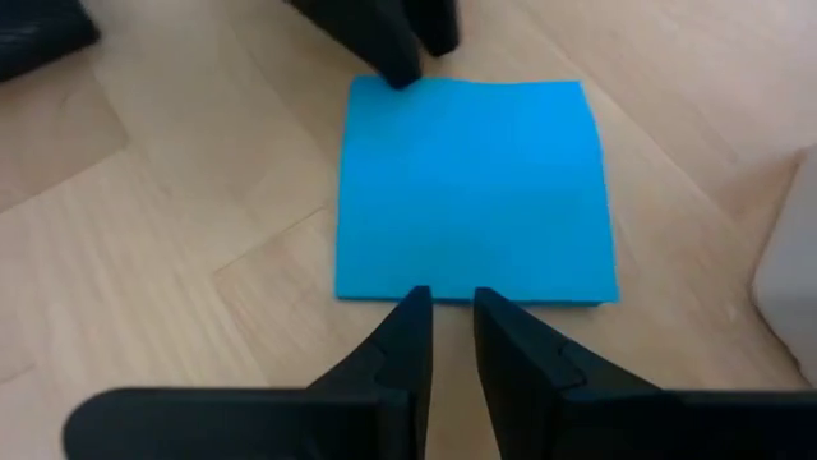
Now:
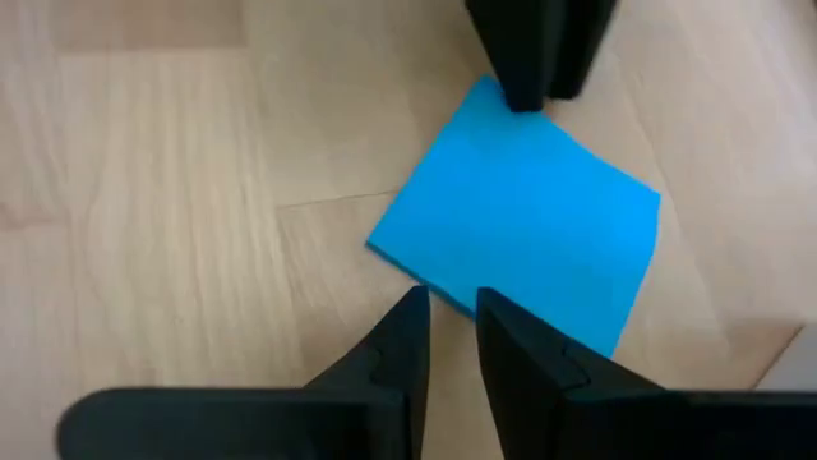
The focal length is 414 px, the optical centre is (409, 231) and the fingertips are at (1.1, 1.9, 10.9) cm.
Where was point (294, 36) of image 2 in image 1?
[170, 113]
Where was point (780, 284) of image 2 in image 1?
[759, 124]
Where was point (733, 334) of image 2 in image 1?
[725, 196]
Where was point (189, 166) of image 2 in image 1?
[120, 272]
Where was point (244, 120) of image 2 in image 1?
[153, 208]
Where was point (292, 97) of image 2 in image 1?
[189, 168]
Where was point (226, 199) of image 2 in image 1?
[163, 287]
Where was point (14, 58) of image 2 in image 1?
out of view
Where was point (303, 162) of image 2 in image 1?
[220, 222]
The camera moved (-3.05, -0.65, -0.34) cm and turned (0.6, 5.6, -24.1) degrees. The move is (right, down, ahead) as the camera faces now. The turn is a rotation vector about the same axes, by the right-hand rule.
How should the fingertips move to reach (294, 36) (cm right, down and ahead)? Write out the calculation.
Match in image 1: (170, 113)
Lens distortion: small
Without the rotation = (170, 113) rotated by (-0.6, -5.6, 24.1) degrees = (189, 11)
Shift in x = 189 - 294 = -105 px
Pixels from centre = 189 - 409 = -220 px
Depth = (focal length * move right - pixels from centre * move ahead) / shift = (414 * (-3.05) - (-220) * (-0.34)) / (-105) = (-1262.7 - 74.8) / (-105) = -1337.5 / (-105) = 12.7 cm
Right of the camera = (x - centre x) * depth / focal length = (294 - 409) * 12.7 / 414 = -3.5 cm
Down from the camera = (y - centre y) * depth / focal length = (36 - 231) * 12.7 / 414 = -6.0 cm
From the fingertips = (right, down, depth) - fingertips = (-3.5, -6.0, 12.7) - (1.1, 1.9, 10.9) = (-4.6, -7.9, 1.8) cm
If I closed now, would that point be between the fingertips? no
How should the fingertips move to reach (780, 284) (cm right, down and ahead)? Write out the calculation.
Match in image 1: (759, 124)
Lens distortion: small
Without the rotation = (759, 124) rotated by (-0.6, -5.6, 24.1) degrees = (706, 269)
Shift in x = 706 - 780 = -74 px
Pixels from centre = 706 - 409 = 297 px
Depth = (focal length * move right - pixels from centre * move ahead) / shift = (414 * (-3.05) - 297 * (-0.34)) / (-74) = (-1262.7 - (-100.98)) / (-74) = -1161.72 / (-74) = 15.7 cm
Right of the camera ≈ 14.3 cm
Down from the camera ≈ 2.0 cm
From the fingertips = (right, down, depth) - fingertips = (14.3, 2.0, 15.7) - (1.1, 1.9, 10.9) = (13.2, 0.1, 4.8) cm
If I closed now, would that point be between the fingertips? no
